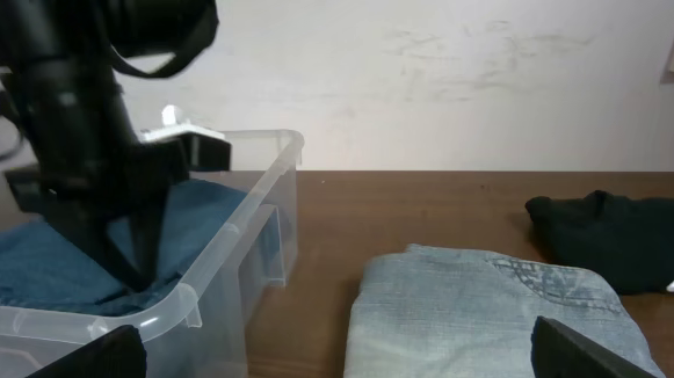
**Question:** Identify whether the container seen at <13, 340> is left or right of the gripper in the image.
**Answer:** For the container seen at <13, 340>, it's left.

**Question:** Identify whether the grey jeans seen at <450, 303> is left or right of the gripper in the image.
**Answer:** For the grey jeans seen at <450, 303>, it's right.

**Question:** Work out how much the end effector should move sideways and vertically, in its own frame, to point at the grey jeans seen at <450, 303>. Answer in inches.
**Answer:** You'd move 3.6 in to the right and 4.2 in down.

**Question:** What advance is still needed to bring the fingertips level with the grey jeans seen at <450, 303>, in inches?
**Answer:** 5.8 in along the approach axis.

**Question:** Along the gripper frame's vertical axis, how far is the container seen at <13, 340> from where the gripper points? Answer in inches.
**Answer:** For the arm to point straight at the container seen at <13, 340>, its up/down shift in the gripper frame is 3.0 in down.

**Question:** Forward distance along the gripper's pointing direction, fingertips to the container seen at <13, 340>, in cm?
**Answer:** About 7.9 cm along the axis.

